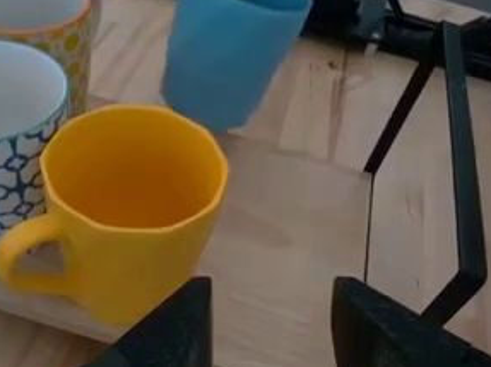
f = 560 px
Query: Scanning the photo from left to right, which object comes up first: the yellow-patterned mug at (19, 2) or the yellow mug at (134, 163)?
Result: the yellow-patterned mug
Query: If the yellow mug at (134, 163) were turned to face away from the yellow-patterned mug at (19, 2), which way would it face in the image, right or left?
Result: right
